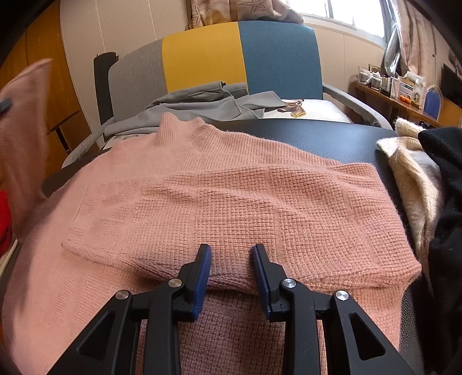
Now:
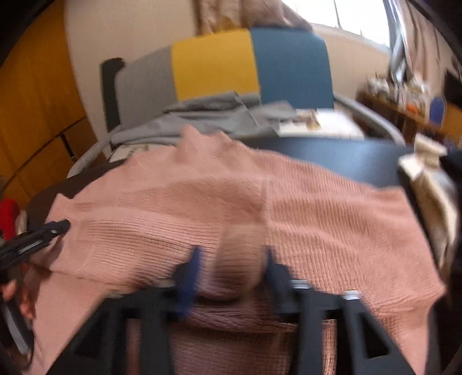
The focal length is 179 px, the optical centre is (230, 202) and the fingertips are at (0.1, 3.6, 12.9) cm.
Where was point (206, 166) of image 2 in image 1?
[179, 147]
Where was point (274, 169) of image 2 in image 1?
[240, 147]
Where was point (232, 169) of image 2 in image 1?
[201, 149]
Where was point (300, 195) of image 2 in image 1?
[259, 168]
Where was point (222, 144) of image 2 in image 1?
[196, 128]
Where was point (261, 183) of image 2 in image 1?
[225, 160]
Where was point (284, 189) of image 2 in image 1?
[245, 164]
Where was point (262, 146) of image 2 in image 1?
[234, 129]
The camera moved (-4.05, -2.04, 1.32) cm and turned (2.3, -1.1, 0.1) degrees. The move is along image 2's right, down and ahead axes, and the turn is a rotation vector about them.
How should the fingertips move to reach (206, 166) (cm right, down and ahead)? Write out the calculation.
Same point in image 1: (179, 147)
Lens distortion: too large to triangulate
Estimated depth ~ 21.9 cm
Right of the camera ~ -3.0 cm
Down from the camera ~ -4.6 cm
From the fingertips = (right, down, depth) - fingertips = (-3.0, -4.6, 21.9) - (0.1, 3.6, 12.9) = (-3.1, -8.2, 9.0) cm
Would the fingertips close on that exact spot? no
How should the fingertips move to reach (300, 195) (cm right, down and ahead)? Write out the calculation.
Same point in image 1: (259, 168)
Lens distortion: too large to triangulate
Estimated depth ~ 15.9 cm
Right of the camera ~ 6.6 cm
Down from the camera ~ -0.7 cm
From the fingertips = (right, down, depth) - fingertips = (6.6, -0.7, 15.9) - (0.1, 3.6, 12.9) = (6.5, -4.3, 3.0) cm
Would the fingertips close on that exact spot? no
